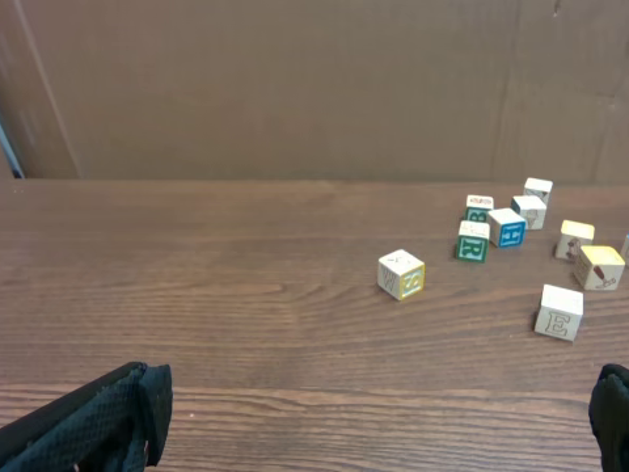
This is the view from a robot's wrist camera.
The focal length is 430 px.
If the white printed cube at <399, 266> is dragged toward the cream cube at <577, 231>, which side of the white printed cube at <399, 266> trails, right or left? left
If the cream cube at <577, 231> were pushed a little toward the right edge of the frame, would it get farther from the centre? yes
